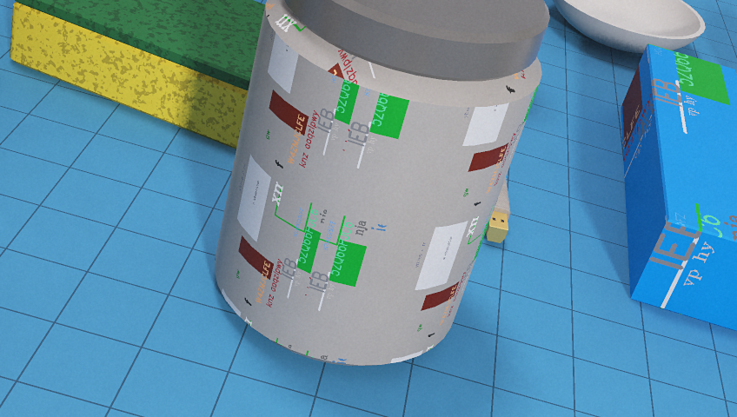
Prompt: Not the pixel distance, the real one: how far is the box near column 682, row 185 from the sponge near column 149, row 55? Reply in plain English.
Response: Straight-line distance, the box near column 682, row 185 to the sponge near column 149, row 55: 8.8 inches.

Prompt: How far away does the sponge near column 149, row 55 sit from the point where this was shot? Answer in a sentence.
Response: In camera coordinates, the sponge near column 149, row 55 has a depth of 17.5 inches.

Prompt: What's the distance to pixel column 688, row 29 from the camera position? Answer in a sentence.
Response: Relative to the camera, pixel column 688, row 29 sits at a depth of 26.2 inches.

Prompt: Can you estimate how far pixel column 688, row 29 is from the bowl near column 634, row 18? Answer in a sentence.
Response: In the real scene, the bowl near column 634, row 18 and pixel column 688, row 29 are separated by 1.5 inches, point to point.

Prompt: Measured from the camera, is the box near column 682, row 185 farther than the bowl near column 634, row 18? Write 1 for yes and 0 for no.
Response: 0

Prompt: Depth to pixel column 314, row 55, please. Answer in a sentence.
Response: Measured from the camera, pixel column 314, row 55 is 11.9 inches away.

Prompt: Who's closer to the camera, pixel column 214, row 370 or pixel column 157, row 9? Answer in a sentence.
Response: For pixel column 214, row 370 versus pixel column 157, row 9, closer to the camera is pixel column 214, row 370.

